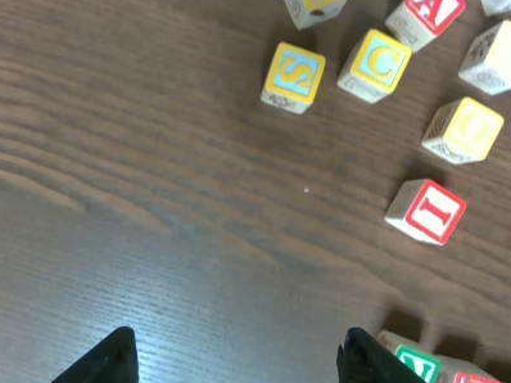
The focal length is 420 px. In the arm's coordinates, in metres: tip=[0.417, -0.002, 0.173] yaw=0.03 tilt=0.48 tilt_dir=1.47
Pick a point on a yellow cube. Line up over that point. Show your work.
Yellow cube: at (465, 127)
Spot straight below the gripper: (214, 259)
Offset right in the picture: about 0.151 m
Offset up in the picture: about 0.085 m
Picture right, in the arm's axes = (cos(yaw), sin(yaw)) = (cos(0.03), sin(0.03)) = (1.000, 0.030)
Picture up, in the arm's axes = (-sin(yaw), cos(yaw)) = (-0.030, 1.000)
Move = offset right * picture right + offset up * picture up = 0.151 * (1.000, 0.030) + 0.085 * (-0.030, 1.000) = (0.148, 0.090) m
Goal = tip + move = (0.417, -0.002) + (0.148, 0.090) = (0.565, 0.088) m
Length of the move = sqrt(0.148^2 + 0.090^2) = 0.173 m
Lined up to begin with (within 0.02 m)? 0.173 >= 0.02, so no
